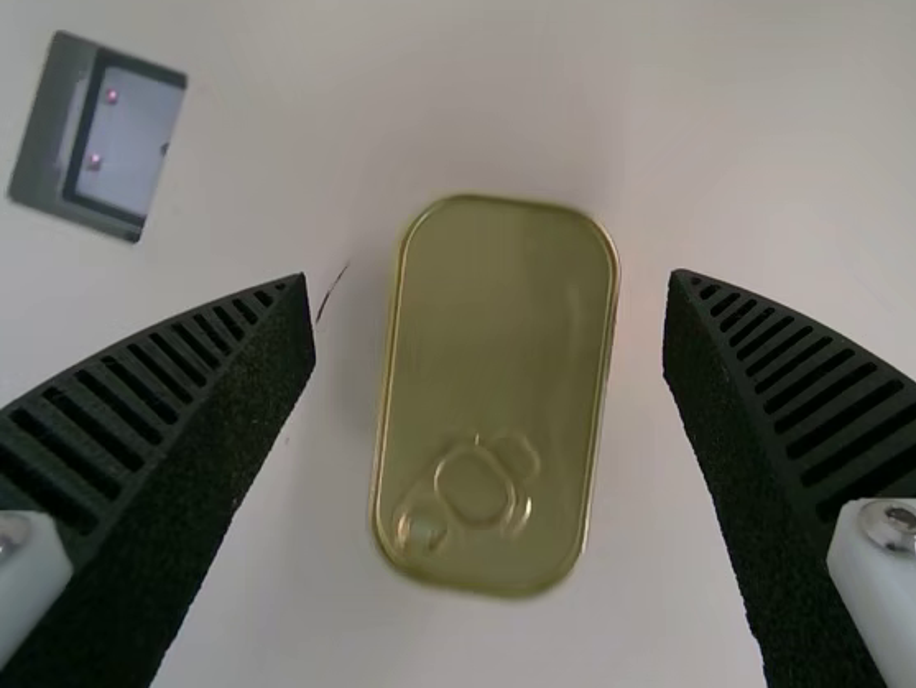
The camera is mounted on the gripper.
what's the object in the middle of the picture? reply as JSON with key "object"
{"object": "gold tin can with a pull tab"}
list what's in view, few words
gold tin can, grey metal bracket or cutout, two black gripper fingers
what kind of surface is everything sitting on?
A plain, whitish flat surface with a small dark mark on it.
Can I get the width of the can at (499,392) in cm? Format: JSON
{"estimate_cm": 7.1}
